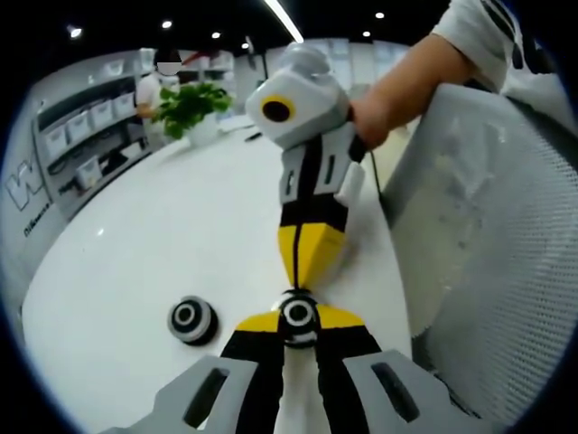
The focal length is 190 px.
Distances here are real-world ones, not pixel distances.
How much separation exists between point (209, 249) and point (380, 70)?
17.222 feet

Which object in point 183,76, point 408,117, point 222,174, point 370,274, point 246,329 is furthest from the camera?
point 183,76

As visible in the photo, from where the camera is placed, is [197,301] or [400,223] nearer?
[197,301]

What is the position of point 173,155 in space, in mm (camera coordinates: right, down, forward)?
(-534, -293, 690)

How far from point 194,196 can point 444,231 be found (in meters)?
0.386

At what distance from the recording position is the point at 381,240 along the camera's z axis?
19.2 cm

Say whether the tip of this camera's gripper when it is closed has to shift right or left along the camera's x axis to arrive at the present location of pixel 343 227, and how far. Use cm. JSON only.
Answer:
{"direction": "right", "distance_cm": 3.1}

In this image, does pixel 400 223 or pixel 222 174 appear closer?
pixel 400 223

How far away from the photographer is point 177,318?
0.386 ft

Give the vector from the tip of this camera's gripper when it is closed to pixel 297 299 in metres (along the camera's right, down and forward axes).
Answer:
(-0.001, -0.003, 0.014)

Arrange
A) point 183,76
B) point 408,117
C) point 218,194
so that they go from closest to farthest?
point 408,117 → point 218,194 → point 183,76

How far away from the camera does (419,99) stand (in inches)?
6.60

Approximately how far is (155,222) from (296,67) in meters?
0.316

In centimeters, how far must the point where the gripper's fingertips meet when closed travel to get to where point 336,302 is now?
4.2

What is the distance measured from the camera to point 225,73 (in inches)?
119.47

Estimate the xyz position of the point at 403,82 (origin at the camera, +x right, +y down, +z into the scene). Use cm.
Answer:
(13.6, -17.5, 16.5)

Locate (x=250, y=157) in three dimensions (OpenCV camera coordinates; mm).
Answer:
(-109, -160, 450)

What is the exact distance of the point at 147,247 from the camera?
22.2 cm

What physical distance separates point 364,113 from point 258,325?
20.5cm

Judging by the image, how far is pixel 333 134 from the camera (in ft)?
0.467

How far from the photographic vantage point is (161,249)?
0.217 m

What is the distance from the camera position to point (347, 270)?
0.168 m

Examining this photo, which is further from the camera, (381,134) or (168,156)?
(168,156)

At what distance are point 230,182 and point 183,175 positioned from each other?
0.195 m

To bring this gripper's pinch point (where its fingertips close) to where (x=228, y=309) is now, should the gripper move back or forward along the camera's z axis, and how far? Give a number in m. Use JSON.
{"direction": "forward", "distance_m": 0.031}

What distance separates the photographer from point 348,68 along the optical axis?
3.380 metres

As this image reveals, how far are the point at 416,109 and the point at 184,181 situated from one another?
1.568 feet
